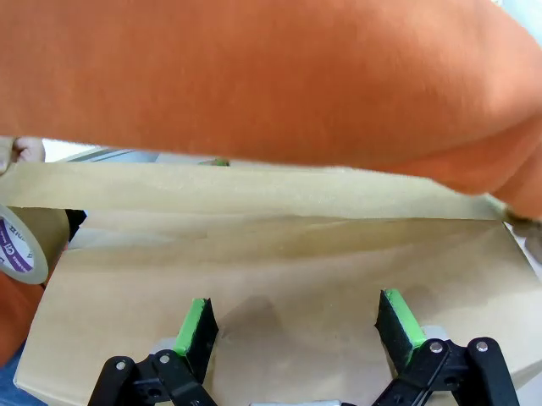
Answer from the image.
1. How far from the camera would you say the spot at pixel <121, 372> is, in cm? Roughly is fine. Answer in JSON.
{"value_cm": 8}
